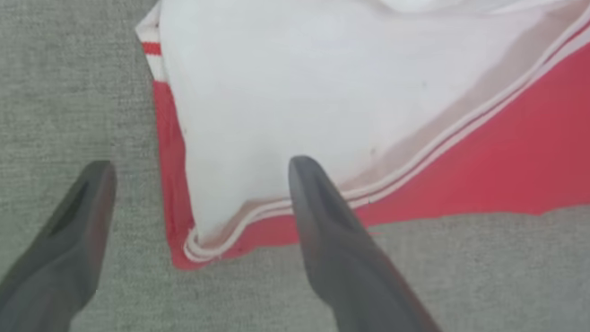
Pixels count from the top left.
(1) Depth to point (169, 92), please. (in metres)
Solution: It's about 0.135 m away.
(2) Give the depth of point (213, 26) relative to the camera. (in metres)
Solution: 0.138 m from the camera.
(3) Is point (369, 80) less than 0.06 m out from the lens? Write 1 for yes and 0 for no.
Solution: 0
(4) What's the distance from my viewpoint to point (308, 72) (metres)?
Solution: Its depth is about 0.149 m.
(5) Let me check the distance from point (482, 142) to point (213, 26). (in metres)
Solution: About 0.109 m.
(6) What distance separates point (308, 72) from point (61, 27) (metres)?
Solution: roughly 0.081 m
